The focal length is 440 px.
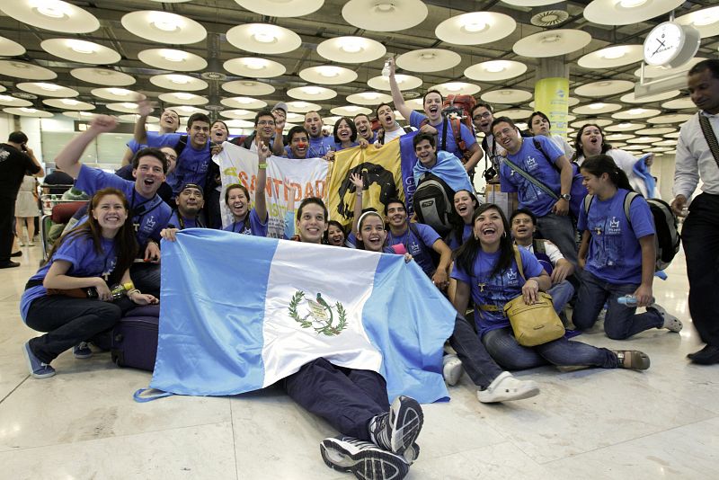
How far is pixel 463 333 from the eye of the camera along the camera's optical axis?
2.52 metres

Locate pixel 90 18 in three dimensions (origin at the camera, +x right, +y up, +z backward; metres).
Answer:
(-3.77, 3.11, -6.16)

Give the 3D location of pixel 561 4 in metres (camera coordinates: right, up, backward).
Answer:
(3.53, 4.13, -7.70)

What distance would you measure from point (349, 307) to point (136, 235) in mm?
1619

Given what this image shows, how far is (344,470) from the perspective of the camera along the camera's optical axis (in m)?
1.64

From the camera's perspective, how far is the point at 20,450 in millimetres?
1733

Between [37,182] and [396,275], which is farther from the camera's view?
[37,182]

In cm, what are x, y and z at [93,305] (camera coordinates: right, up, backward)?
(-152, -37, -251)

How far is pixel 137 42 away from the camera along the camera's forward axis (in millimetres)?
10945

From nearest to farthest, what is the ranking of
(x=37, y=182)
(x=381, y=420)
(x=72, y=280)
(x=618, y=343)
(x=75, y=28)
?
1. (x=381, y=420)
2. (x=72, y=280)
3. (x=618, y=343)
4. (x=75, y=28)
5. (x=37, y=182)

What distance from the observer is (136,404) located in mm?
2156

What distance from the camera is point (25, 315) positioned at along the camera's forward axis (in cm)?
255

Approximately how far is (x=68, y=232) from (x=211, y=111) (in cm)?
1387

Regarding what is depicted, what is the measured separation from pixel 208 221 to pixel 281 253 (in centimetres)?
174

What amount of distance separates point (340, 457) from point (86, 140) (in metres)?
2.42

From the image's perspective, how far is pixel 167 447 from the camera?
1771 mm

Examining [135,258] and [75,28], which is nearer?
[135,258]

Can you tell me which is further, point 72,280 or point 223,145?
point 223,145

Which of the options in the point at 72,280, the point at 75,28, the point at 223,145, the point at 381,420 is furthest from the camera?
the point at 75,28

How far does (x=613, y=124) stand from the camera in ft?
60.6

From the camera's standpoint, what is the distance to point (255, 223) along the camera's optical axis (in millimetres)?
3648

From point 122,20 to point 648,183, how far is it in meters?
6.73

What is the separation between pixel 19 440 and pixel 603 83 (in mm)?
11571
